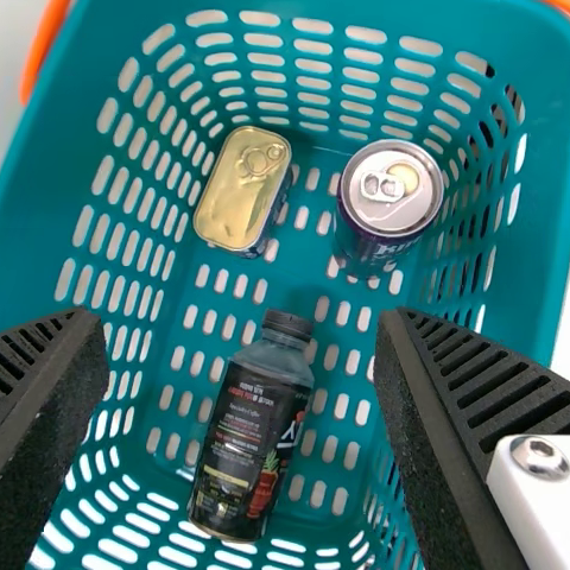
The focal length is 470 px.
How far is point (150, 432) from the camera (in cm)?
39.9
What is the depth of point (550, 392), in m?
0.082
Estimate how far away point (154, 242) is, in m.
0.357
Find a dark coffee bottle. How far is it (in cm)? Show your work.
Location: (247, 447)
Edge pixels: (218, 537), (290, 314)
Size in the image = √((290 − 218)² + (537 − 314)²) = 234 px
Actual size ≈ 16.1 cm
Depth = focal length × actual size ÷ size in the image = 470 × 16.1 ÷ 234 = 32.3 cm
